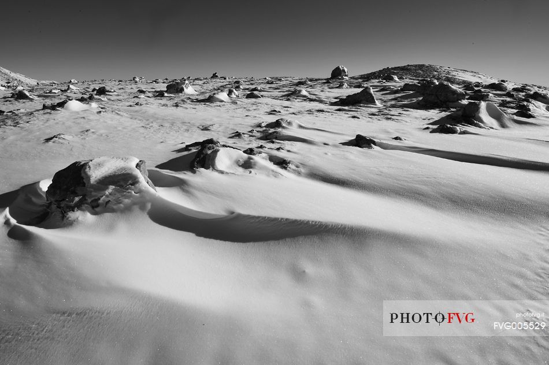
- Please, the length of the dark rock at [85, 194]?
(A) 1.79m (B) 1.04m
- B
